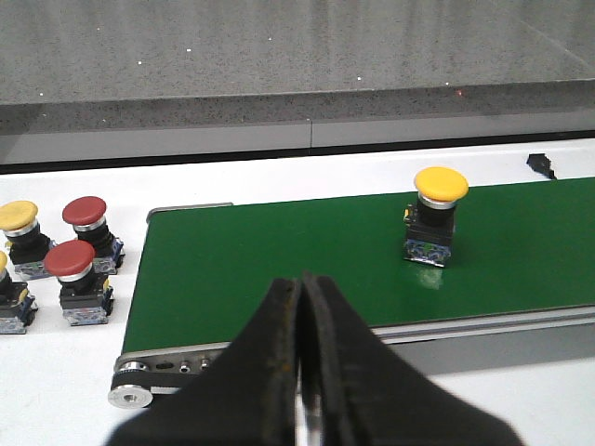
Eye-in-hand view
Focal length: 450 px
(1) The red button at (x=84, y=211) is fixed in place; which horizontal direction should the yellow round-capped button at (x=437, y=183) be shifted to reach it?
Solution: left
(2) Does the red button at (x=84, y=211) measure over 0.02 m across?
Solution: yes
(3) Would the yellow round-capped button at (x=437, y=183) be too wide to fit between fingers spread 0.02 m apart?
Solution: yes
